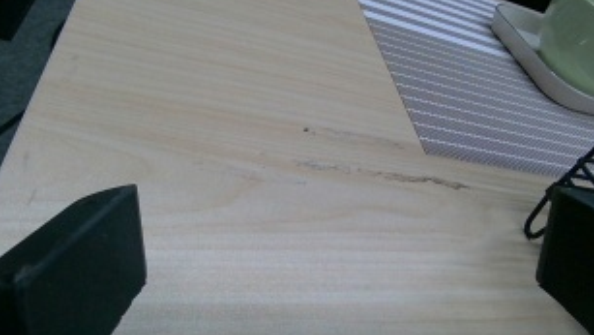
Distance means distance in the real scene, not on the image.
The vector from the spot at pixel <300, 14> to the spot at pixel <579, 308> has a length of 0.267 metres.
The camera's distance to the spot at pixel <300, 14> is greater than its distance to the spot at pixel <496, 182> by 0.064 metres.
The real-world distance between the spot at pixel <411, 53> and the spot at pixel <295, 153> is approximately 0.168 metres.
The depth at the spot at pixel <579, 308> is 0.081 metres.
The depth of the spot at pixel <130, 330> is 0.126 metres.
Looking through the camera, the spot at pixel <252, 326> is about 0.139 metres away.
